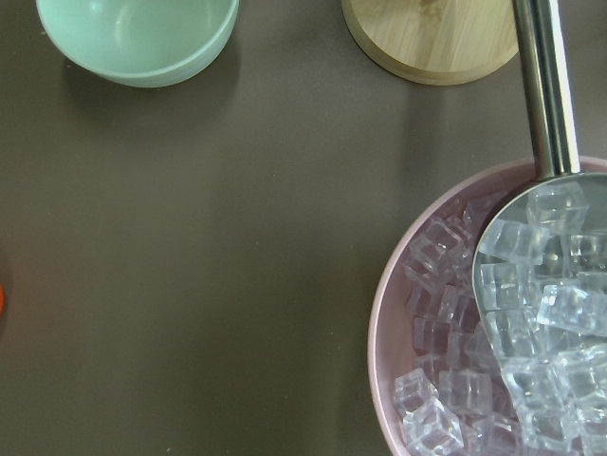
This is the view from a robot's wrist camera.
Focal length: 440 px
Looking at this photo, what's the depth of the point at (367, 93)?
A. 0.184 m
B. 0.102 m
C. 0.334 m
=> C
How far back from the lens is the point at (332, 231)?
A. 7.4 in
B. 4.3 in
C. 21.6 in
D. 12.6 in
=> D
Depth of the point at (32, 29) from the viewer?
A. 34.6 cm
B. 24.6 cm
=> A
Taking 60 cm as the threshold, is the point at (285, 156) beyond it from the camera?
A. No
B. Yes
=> A
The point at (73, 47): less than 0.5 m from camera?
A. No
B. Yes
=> B
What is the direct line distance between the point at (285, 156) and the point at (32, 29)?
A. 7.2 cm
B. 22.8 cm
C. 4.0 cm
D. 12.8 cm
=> B
